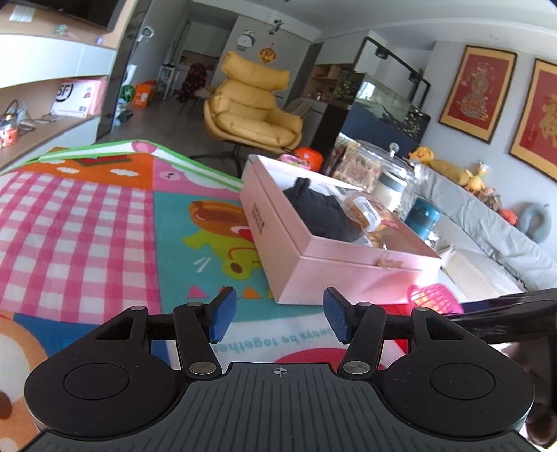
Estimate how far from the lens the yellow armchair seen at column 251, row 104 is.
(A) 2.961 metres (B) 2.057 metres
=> (B)
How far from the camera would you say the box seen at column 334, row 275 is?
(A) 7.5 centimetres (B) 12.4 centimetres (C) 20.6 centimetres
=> (C)
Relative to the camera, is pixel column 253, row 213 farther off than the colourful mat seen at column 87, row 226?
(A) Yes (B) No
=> (A)
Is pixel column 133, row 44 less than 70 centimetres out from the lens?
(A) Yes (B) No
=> (B)
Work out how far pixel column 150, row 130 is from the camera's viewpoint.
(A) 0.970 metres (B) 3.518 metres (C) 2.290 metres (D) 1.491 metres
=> (C)
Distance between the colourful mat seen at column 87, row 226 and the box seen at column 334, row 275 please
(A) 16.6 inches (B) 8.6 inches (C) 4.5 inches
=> (B)
